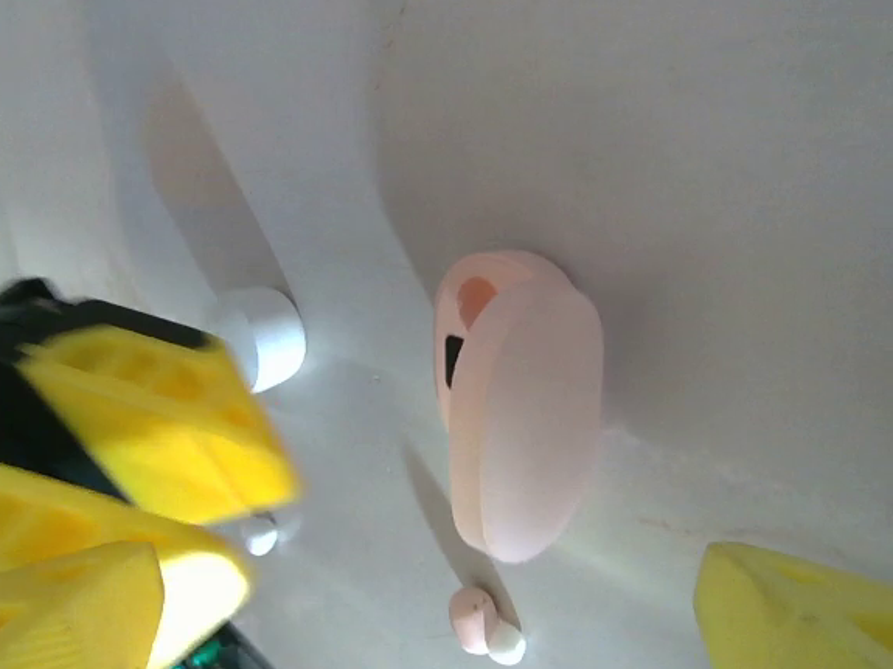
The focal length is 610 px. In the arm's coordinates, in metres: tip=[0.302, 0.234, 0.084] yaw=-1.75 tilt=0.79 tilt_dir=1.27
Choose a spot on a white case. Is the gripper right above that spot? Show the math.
White case: pixel (261, 337)
Where the gripper would land: (651, 417)
Error right in the picture ≈ -0.137 m
Error up in the picture ≈ -0.010 m, after correcting for the viewing angle (in raw pixels, the point is above the landing spot)
Picture right, in the arm's axes = (cos(yaw), sin(yaw)) = (cos(-1.75), sin(-1.75)) = (-0.178, -0.984)
Picture up, in the arm's axes = (-sin(yaw), cos(yaw)) = (0.984, -0.178)
Move = error right × picture right + error up × picture up = -0.137 × (-0.178, -0.984) + (-0.010) × (0.984, -0.178) = (0.015, 0.137) m
New position = tip + move = (0.302, 0.234) + (0.015, 0.137) = (0.317, 0.371) m
Distance to move = √(0.015² + 0.137²) = 0.138 m
Lined up (within 0.02 m)? 0.138 ≥ 0.02, so no
